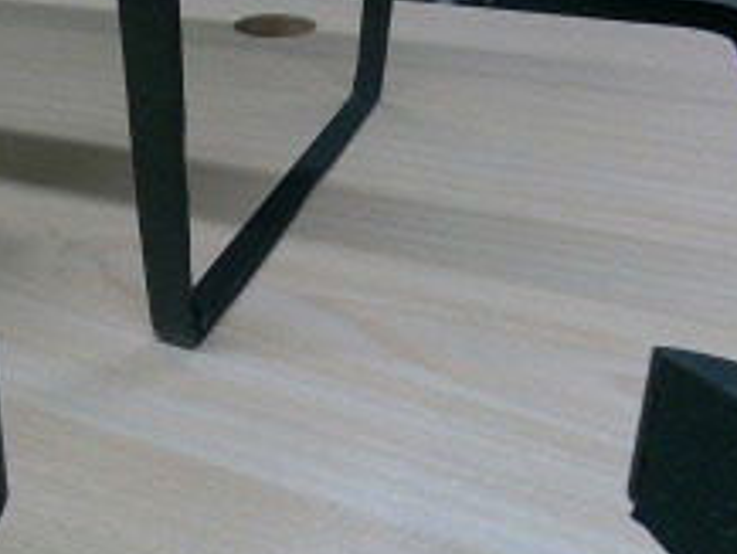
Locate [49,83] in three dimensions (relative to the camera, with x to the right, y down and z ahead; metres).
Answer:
(-0.128, -0.078, 0.284)

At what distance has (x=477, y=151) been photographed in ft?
0.816

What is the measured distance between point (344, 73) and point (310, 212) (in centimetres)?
11.9

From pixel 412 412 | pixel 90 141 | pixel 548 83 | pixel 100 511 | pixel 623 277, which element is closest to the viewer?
pixel 100 511

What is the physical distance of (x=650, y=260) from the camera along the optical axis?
19.9 centimetres

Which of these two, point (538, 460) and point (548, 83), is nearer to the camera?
point (538, 460)

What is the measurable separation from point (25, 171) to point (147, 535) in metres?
0.148

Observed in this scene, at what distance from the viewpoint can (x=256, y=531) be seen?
4.61 inches

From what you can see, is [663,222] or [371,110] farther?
[371,110]

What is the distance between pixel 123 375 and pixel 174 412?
1.6 centimetres

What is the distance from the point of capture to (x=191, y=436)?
0.437ft

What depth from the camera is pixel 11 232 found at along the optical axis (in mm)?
188

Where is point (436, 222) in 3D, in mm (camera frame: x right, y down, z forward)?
(17, -14, 207)

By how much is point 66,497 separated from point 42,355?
41 mm

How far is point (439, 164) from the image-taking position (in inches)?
9.41

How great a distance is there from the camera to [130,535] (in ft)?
0.372

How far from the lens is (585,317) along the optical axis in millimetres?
176

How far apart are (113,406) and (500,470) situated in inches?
2.88

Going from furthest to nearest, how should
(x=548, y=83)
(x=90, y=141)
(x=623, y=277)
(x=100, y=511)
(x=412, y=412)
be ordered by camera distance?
(x=548, y=83)
(x=90, y=141)
(x=623, y=277)
(x=412, y=412)
(x=100, y=511)

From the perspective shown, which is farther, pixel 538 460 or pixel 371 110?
pixel 371 110

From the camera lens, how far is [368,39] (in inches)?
10.42

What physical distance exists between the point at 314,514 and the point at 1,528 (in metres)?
0.052

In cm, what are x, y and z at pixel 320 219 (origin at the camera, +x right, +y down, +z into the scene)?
(-1.4, -1.6, 20.6)
